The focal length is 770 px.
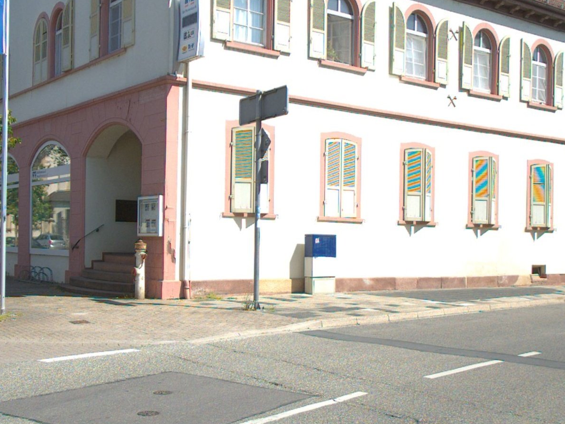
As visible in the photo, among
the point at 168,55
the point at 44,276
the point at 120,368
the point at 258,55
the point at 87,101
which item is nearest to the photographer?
the point at 120,368

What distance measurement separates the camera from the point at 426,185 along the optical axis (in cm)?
2123

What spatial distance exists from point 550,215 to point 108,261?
14.2m

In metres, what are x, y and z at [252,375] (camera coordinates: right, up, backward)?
(-0.33, -1.75, -8.55)

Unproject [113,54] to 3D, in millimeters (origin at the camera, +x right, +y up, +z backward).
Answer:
(-4200, 3740, -18943)

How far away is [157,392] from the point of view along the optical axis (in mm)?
7444

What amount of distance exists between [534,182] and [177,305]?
547 inches

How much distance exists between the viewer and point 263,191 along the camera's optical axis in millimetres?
17820

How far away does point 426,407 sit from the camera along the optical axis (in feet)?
23.7

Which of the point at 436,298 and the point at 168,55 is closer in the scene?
the point at 168,55

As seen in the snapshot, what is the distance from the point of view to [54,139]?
2127cm

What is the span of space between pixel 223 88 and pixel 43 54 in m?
7.69

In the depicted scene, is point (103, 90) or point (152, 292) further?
point (103, 90)

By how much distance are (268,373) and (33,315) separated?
6246mm

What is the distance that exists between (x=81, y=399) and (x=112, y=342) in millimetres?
3959

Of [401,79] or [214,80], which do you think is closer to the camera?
[214,80]

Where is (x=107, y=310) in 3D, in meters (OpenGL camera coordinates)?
(-3.29, -1.77, -14.24)

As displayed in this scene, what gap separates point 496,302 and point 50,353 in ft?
38.7

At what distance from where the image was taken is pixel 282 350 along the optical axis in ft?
34.6

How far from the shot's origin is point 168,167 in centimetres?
1645

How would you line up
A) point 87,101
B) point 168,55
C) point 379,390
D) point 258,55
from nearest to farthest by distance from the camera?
1. point 379,390
2. point 168,55
3. point 258,55
4. point 87,101

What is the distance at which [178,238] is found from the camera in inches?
653

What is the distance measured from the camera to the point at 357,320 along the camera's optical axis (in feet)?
45.8
